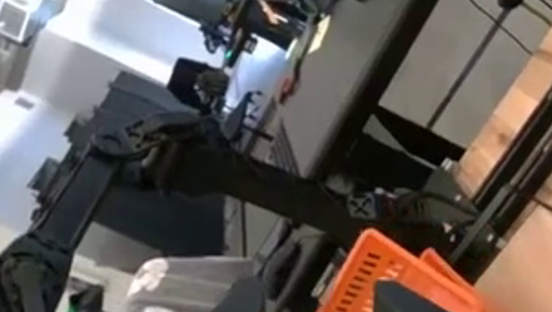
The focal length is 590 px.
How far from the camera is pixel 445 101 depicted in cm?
270.5

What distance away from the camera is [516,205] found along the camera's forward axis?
69.3 cm

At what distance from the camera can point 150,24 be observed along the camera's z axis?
15.489 feet

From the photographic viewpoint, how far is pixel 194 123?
626 millimetres

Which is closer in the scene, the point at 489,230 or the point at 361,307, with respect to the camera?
the point at 361,307

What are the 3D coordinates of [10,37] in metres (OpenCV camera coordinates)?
(-1.990, -0.879, 4.465)

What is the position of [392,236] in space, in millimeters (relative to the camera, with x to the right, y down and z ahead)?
(136, 95, 687)

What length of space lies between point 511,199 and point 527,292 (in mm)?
286

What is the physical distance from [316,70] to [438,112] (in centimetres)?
160.6

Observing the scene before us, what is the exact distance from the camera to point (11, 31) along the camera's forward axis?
447.8 centimetres

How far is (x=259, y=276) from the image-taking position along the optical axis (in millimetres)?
1232

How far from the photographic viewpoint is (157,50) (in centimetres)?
477.5

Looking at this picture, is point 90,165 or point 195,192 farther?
point 195,192

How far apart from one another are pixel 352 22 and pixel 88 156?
0.744 m

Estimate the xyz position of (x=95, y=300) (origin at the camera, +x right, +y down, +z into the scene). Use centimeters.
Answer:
(-14.4, 11.5, 46.1)

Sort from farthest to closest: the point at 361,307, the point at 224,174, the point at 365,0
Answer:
the point at 365,0
the point at 224,174
the point at 361,307

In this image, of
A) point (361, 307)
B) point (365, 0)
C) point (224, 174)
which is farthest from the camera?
point (365, 0)

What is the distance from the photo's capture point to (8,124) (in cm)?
466.6

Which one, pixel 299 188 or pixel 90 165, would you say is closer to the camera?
pixel 90 165

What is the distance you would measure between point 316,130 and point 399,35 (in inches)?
9.20

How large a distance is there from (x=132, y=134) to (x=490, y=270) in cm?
36.2

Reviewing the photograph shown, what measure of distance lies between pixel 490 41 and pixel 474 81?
7.34 inches

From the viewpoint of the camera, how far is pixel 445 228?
28.87 inches
